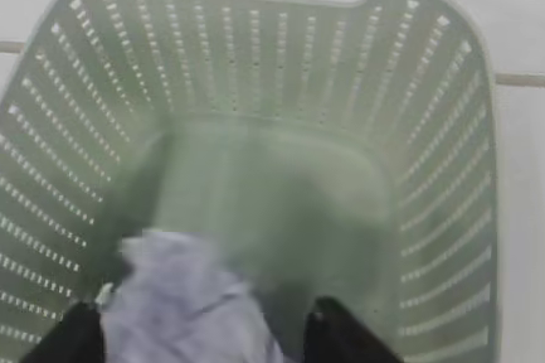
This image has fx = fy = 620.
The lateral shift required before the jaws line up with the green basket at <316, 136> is 5.5 centimeters right.
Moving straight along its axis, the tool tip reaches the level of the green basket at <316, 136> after 15.8 centimeters.
